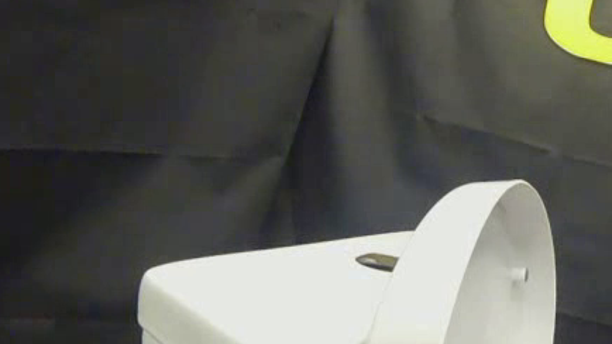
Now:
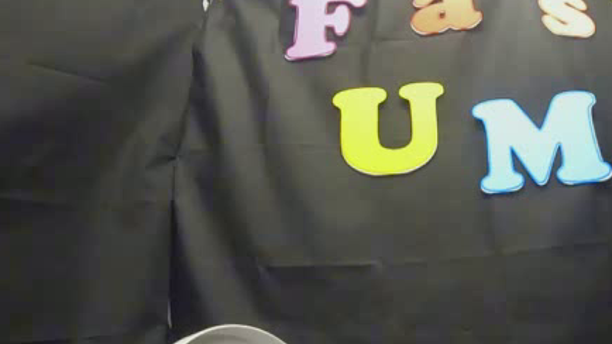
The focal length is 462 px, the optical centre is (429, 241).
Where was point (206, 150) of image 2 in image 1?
out of view
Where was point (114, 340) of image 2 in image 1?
[216, 165]
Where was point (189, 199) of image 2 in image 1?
[352, 23]
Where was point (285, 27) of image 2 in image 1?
out of view
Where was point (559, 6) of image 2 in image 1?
out of view
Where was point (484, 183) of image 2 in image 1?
out of view
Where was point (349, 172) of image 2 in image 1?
[547, 44]
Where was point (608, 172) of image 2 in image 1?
out of view
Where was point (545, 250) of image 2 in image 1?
out of view
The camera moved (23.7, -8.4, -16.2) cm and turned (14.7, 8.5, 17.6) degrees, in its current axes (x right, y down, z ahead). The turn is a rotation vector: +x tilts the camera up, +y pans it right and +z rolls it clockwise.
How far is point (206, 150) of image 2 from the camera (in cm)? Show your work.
Match in image 1: out of view, so can't triangulate
Estimated depth ≈ 129.2 cm
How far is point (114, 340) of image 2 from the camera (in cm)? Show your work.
Match in image 1: (216, 165)
Lens distortion: too large to triangulate
Estimated depth ≈ 95.8 cm
